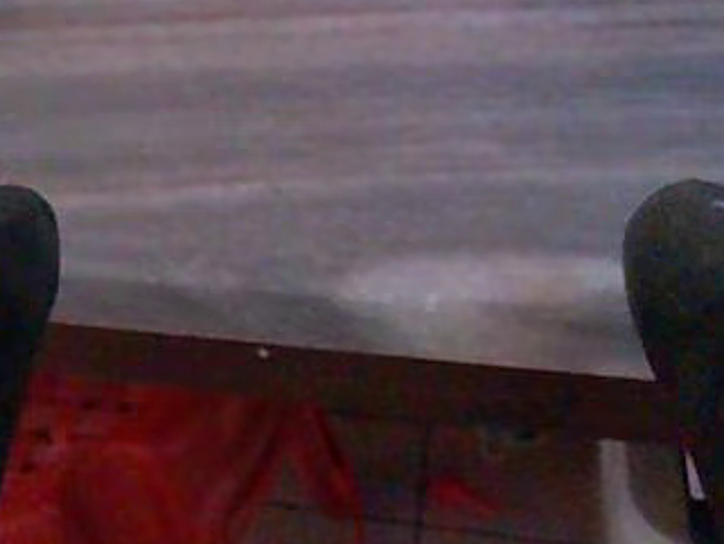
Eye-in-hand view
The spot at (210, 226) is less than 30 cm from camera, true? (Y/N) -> Y
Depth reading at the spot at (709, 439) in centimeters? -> 9 cm
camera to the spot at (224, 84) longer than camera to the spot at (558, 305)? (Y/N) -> Y
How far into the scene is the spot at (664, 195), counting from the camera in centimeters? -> 10 cm
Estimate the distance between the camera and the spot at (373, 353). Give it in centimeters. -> 16 cm
